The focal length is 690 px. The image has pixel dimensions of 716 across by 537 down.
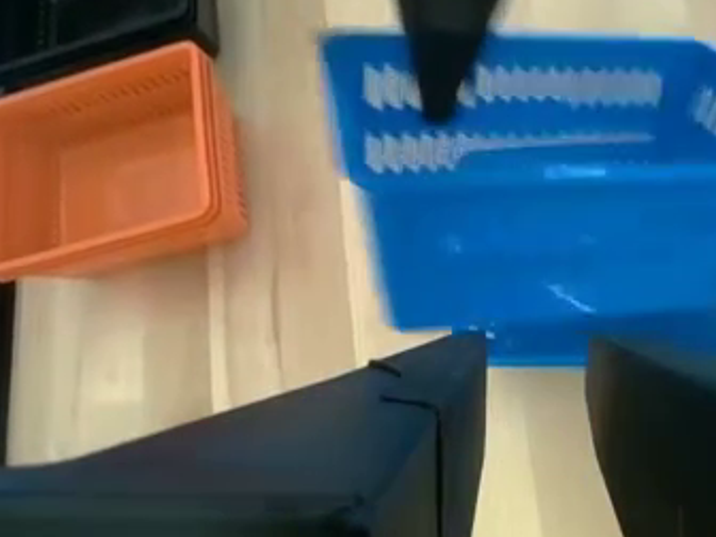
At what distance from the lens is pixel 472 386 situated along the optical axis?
86 mm

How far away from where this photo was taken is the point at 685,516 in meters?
0.07

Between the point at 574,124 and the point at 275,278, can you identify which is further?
the point at 275,278

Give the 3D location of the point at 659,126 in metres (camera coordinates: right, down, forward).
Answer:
(0.160, -0.076, 0.346)

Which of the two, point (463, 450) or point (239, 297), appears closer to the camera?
point (463, 450)

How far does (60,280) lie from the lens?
511 mm

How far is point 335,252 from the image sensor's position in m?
0.45

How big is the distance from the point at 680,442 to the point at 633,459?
0.01 meters

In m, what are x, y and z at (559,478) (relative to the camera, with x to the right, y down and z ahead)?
(0.109, 0.114, 0.366)

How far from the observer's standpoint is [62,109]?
18.81 inches

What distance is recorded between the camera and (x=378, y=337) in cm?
42.1

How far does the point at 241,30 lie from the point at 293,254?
182 mm

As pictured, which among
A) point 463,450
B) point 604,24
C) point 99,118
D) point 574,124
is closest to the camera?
point 463,450

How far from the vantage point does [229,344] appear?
45.3cm

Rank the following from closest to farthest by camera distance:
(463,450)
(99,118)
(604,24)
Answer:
(463,450), (604,24), (99,118)

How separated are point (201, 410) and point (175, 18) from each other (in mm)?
247

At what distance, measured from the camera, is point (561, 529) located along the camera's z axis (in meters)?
0.36

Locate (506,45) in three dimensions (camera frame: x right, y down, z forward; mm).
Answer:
(71, -106, 320)

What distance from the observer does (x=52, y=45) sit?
55.0 cm

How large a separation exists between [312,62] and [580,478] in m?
0.33

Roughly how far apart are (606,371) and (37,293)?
0.49 metres

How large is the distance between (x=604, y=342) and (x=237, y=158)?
0.40 metres

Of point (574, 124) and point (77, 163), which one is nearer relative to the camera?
point (574, 124)
